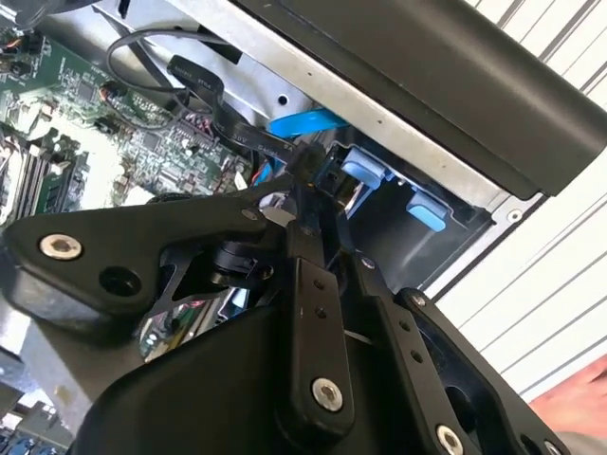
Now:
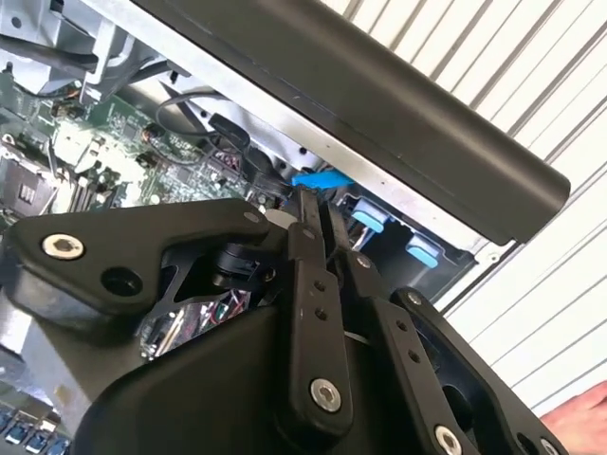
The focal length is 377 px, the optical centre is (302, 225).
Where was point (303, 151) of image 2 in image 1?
[284, 100]
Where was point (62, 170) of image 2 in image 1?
[10, 138]
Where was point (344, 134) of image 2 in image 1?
[332, 56]
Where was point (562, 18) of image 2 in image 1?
out of view
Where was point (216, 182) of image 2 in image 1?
[188, 149]
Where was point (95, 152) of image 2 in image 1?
[47, 116]
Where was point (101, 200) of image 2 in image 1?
[58, 172]
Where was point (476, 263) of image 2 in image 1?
[493, 223]
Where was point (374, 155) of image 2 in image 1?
[369, 85]
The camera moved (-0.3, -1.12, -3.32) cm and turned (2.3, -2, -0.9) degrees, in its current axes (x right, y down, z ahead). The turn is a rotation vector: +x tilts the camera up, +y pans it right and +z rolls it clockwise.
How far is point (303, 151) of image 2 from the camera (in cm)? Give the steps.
Match in image 1: (284, 100)
Lens distortion: small
Without the rotation = (284, 100) rotated by (-2.3, 2, 0.9) degrees = (299, 117)
Parallax in y = 117 − 151 = -34 px
Pixels from centre = 117 − 225 = -108 px
Depth = (focal length × move down − pixels from centre × move ahead) ÷ parallax = (377 × (-1.12) − (-108) × (-3.32)) ÷ (-34) = (-422.24 − 358.56) ÷ (-34) = -780.8 ÷ (-34) = 23.0 cm
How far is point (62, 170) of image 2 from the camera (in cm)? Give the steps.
Match in image 1: (10, 138)
Lens distortion: small
Without the rotation = (10, 138) rotated by (-2.3, 2, 0.9) degrees = (34, 152)
Parallax in x = 34 − 62 = -28 px
Pixels from centre = 34 − 302 = -268 px
Depth = (focal length × move right − pixels from centre × move ahead) ÷ parallax = (377 × (-0.3) − (-268) × (-3.32)) ÷ (-28) = (-113.1 − 889.76) ÷ (-28) = -1002.86 ÷ (-28) = 35.8 cm
